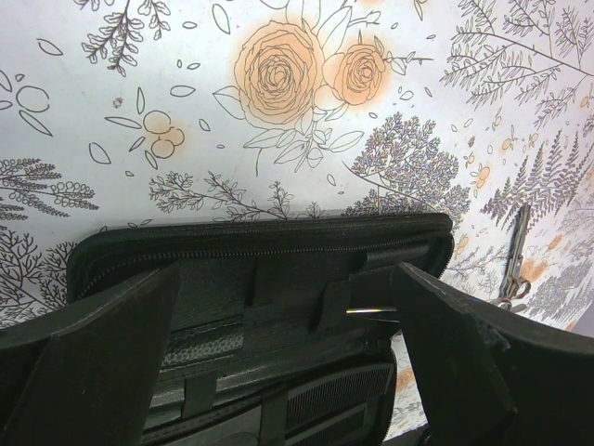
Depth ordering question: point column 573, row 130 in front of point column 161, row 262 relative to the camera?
No
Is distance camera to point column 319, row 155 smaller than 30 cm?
Yes
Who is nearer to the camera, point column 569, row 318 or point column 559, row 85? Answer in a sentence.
Looking at point column 569, row 318 and point column 559, row 85, the camera sits closer to point column 559, row 85.
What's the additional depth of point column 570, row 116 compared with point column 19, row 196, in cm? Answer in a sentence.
The depth of point column 570, row 116 exceeds that of point column 19, row 196 by 15.6 cm.
